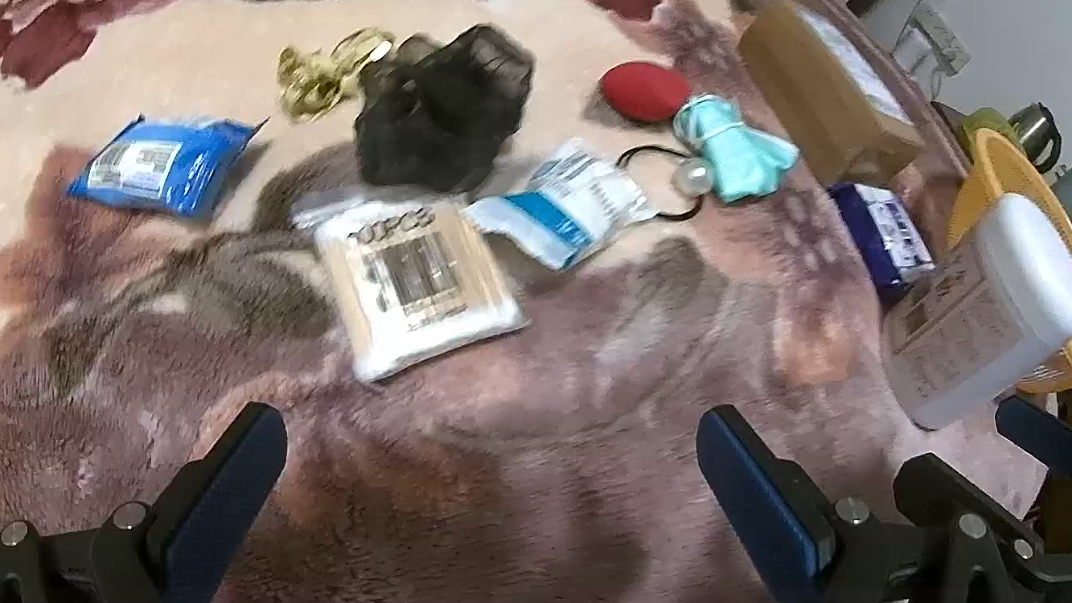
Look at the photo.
To push the white-blue pouch toward the blue tissue pack seen at [165, 166], should I put my hand on the right or left side of the white-blue pouch, as seen from the camera? Answer: Right.
If the white-blue pouch were pushed sideways until it fit snugly against the teal mask, which way would it travel in the photo, right or left? Answer: Right.
Where, right or left, would the teal mask be in a left-right mirrored copy of the picture? Answer: Left.
Suppose the red sponge stays put and the cotton swab pack seen at [417, 286] gets nudged toward it. Seen from the camera, does the cotton swab pack seen at [417, 286] slide left or right? Answer: Right.
